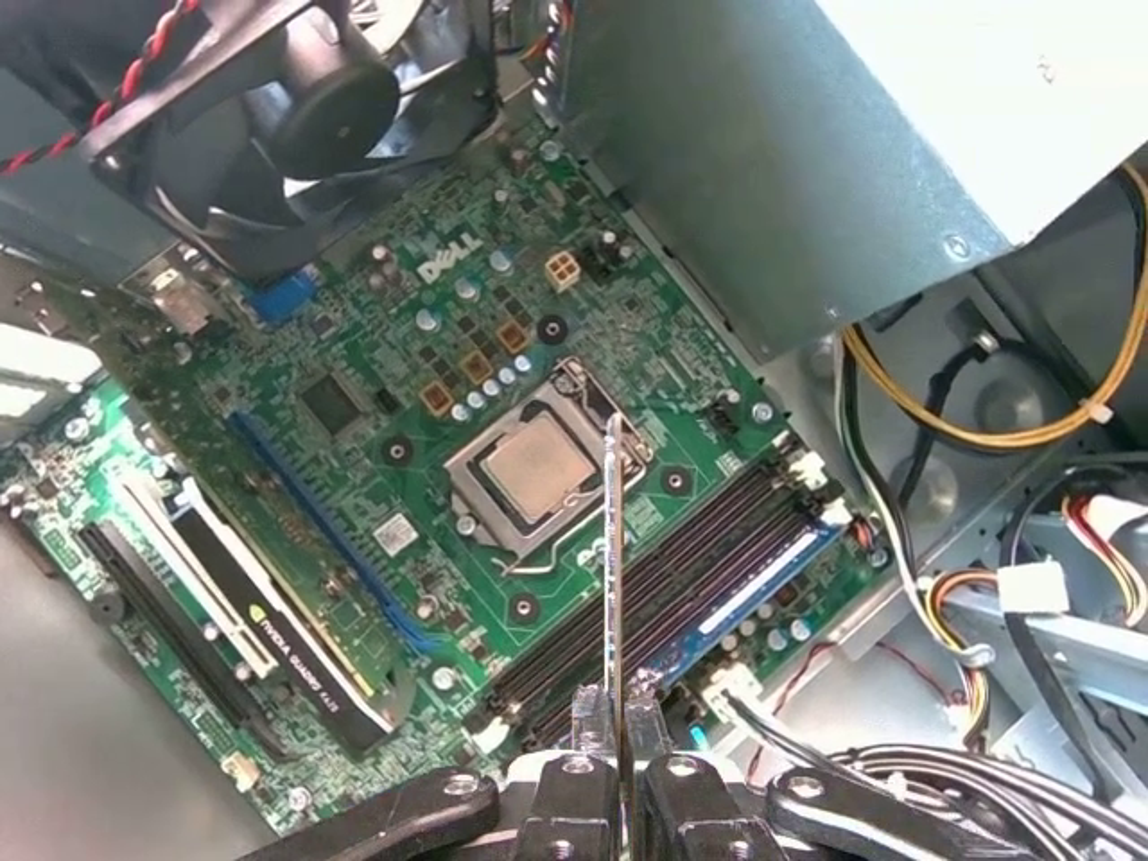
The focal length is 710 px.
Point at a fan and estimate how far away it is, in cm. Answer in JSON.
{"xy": [296, 121], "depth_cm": 16.1}
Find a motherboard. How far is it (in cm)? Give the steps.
Position in the image: (325, 501)
Edge pixels: (84, 596), (736, 354)
Apparent size = sqrt((736 - 84)^2 + (596 - 354)^2) = 695 px
Real size ≈ 26.0 cm
Distance from the camera = focal length * real size / apparent size = 710 * 26.0 / 695 = 26.6 cm
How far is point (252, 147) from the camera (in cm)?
17.1
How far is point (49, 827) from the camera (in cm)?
18.8
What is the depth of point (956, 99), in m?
0.14
